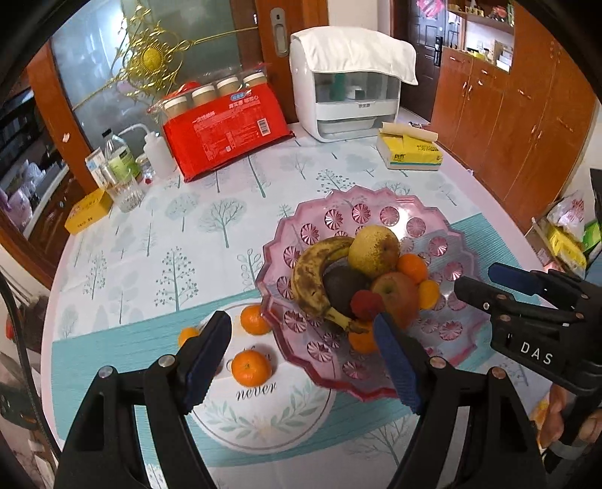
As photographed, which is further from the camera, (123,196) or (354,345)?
(123,196)

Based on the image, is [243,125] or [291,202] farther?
[243,125]

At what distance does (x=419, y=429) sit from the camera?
0.046 metres

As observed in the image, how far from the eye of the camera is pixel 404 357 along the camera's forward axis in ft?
0.253

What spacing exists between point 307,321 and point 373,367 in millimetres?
91

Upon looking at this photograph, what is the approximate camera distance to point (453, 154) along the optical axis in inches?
65.80

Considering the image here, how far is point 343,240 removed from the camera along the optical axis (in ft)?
0.987

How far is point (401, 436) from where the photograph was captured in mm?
191

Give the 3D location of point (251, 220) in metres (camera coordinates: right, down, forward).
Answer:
(-0.085, -0.061, 0.400)

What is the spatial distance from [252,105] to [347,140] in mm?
258

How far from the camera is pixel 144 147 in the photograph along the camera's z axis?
45.3 cm

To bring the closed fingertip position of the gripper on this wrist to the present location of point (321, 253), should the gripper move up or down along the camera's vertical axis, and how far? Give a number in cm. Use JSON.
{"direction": "up", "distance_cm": 3.6}

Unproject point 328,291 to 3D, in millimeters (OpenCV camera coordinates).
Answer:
(32, 40, 251)

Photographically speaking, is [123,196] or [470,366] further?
[123,196]

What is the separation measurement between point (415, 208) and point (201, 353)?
1.070ft

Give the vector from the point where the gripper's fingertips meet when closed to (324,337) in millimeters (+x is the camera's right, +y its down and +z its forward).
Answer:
(28, 58, 117)

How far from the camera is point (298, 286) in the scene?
0.241 metres

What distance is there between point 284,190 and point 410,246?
256 mm

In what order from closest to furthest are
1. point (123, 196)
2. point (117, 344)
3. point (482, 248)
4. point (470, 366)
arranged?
point (470, 366)
point (117, 344)
point (482, 248)
point (123, 196)

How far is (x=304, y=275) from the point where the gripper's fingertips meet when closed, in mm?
119

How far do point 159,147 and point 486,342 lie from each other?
31.07 inches

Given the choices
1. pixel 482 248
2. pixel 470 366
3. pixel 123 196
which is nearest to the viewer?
pixel 470 366

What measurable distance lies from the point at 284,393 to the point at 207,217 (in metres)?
0.336

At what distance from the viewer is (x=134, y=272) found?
355 mm

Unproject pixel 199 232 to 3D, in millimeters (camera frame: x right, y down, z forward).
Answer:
(-184, -42, 396)

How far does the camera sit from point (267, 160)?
0.512m

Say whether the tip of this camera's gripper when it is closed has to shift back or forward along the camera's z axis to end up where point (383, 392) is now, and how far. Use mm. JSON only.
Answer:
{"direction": "forward", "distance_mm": 42}
